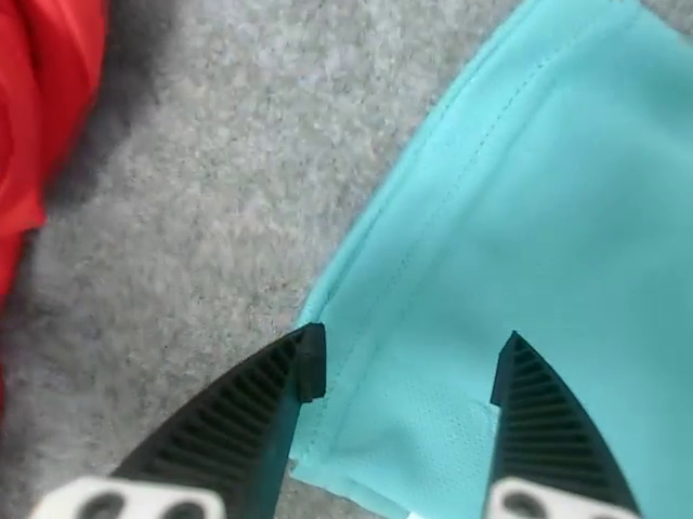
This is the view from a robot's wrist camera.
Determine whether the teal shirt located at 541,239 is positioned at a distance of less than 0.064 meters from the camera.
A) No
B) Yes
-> A
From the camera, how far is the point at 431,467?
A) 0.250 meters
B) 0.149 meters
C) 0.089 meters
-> B
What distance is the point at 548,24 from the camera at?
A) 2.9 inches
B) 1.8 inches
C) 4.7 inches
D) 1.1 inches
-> C
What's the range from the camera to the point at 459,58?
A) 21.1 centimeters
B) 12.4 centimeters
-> B
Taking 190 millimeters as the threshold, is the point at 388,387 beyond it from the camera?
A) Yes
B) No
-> B
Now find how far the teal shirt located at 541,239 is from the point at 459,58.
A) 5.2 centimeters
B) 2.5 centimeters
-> A
